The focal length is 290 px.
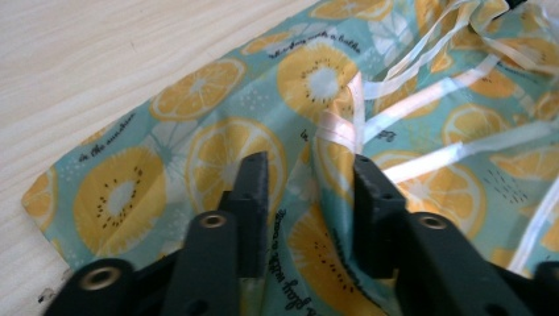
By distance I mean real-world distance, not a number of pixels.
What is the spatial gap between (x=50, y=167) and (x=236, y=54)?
111 mm

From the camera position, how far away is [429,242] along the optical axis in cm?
6.1

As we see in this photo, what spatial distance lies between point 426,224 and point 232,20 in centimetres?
21.3

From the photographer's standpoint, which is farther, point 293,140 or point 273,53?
point 273,53

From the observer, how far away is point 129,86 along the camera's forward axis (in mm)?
181

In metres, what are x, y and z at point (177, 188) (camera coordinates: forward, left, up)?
(0.115, 0.041, -0.012)

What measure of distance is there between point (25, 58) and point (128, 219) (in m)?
0.139

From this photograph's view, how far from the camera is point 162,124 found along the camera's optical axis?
14.7 centimetres

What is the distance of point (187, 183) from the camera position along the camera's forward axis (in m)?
0.114

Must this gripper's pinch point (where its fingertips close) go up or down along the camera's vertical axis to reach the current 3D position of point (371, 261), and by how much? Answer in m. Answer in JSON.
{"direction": "down", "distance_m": 0.021}

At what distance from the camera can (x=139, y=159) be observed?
0.461 feet

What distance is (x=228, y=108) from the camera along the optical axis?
0.138 meters

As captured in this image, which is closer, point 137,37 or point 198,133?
point 198,133

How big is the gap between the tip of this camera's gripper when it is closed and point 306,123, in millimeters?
25

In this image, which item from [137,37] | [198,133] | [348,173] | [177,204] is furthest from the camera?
[137,37]

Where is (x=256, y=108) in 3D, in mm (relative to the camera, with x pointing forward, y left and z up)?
(127, 10, 22)

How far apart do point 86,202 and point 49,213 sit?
17 mm

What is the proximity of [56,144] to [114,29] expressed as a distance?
0.093 m

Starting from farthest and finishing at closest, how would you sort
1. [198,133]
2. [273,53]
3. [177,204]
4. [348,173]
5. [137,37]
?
[137,37] → [273,53] → [198,133] → [177,204] → [348,173]

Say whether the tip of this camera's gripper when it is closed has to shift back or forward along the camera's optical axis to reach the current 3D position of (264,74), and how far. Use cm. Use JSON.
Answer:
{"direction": "forward", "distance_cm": 3.2}

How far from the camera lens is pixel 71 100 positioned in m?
0.169

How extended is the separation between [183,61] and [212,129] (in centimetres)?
9.6

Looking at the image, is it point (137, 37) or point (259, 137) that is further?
point (137, 37)

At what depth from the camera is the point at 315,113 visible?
0.127m

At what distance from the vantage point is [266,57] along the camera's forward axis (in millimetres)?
154

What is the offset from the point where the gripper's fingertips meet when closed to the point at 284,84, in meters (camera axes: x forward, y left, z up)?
(0.029, 0.007, 0.044)

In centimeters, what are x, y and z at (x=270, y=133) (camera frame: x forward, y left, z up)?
(11.6, 0.4, 1.0)
